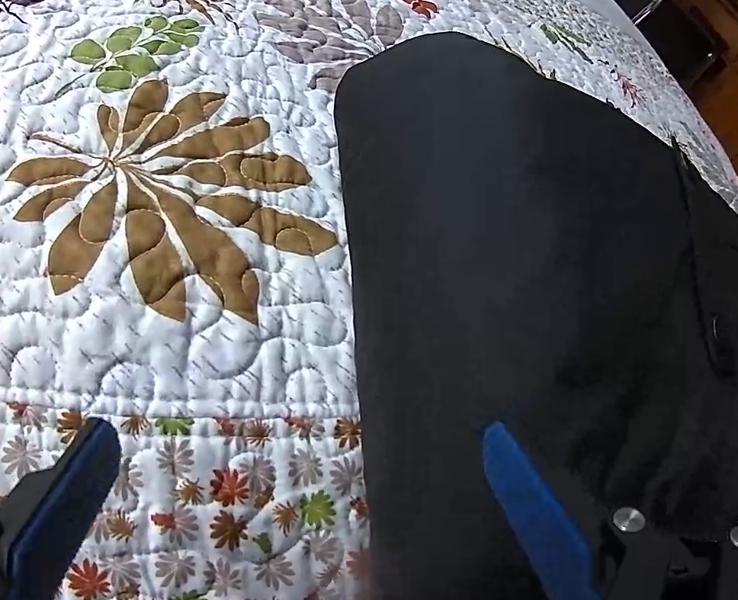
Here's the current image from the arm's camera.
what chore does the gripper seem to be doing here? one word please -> folding
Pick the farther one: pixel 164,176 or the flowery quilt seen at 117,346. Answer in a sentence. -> Ranking pixel 164,176 and the flowery quilt seen at 117,346 by depth, the farther comes out as pixel 164,176.
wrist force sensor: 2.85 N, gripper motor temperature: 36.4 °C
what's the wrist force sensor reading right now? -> 2.85 N
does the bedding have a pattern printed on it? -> yes, it has a printed pattern.
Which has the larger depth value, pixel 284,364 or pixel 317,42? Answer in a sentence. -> Of pixel 284,364 and pixel 317,42, the camera is farther from pixel 317,42.
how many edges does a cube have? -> 12 edges
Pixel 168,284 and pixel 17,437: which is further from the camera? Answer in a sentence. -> Between pixel 17,437 and pixel 168,284, the one that lies farther from the camera is pixel 168,284.
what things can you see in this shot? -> there's a white quilt with leaf and flower prints, a piece of black fabric, and two blue-tipped gripper fingers.
